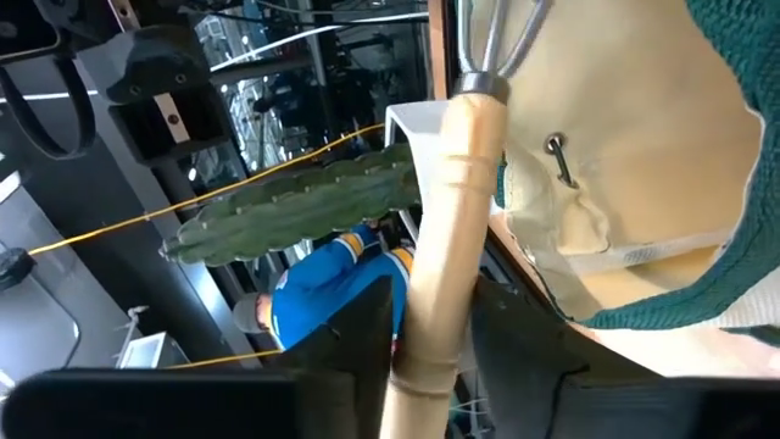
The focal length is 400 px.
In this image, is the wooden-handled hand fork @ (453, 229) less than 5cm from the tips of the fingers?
yes
